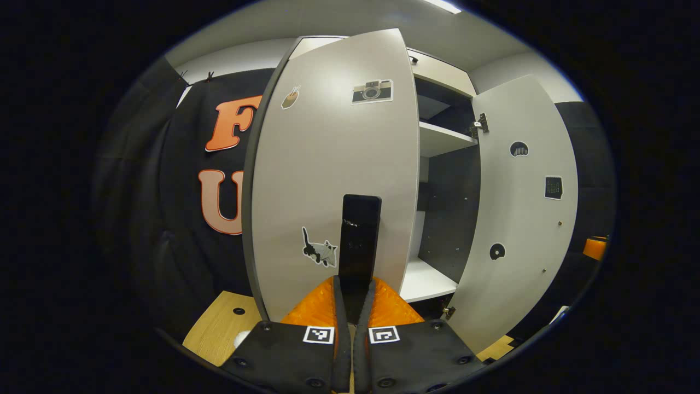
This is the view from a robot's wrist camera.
What's the depth of point (283, 77) in this frame?
A) 49 millimetres
B) 93 millimetres
C) 178 millimetres
D) 26 millimetres
-> C
How far away does point (266, 280) sit from the point where this was shot?
A) 61 millimetres
B) 195 millimetres
C) 109 millimetres
-> B
Is point (220, 97) less than 230 millimetres from the camera?
A) No
B) Yes
-> A
I want to know how far point (381, 144) is from the camera.
A) 460 millimetres
B) 155 millimetres
C) 267 millimetres
D) 793 millimetres
-> B
Give me the direct distance from point (273, 270) to point (356, 138).
A) 201 millimetres
B) 100 millimetres
C) 404 millimetres
D) 50 millimetres
-> A
Depth reading at point (219, 186)?
A) 525 millimetres
B) 264 millimetres
-> A
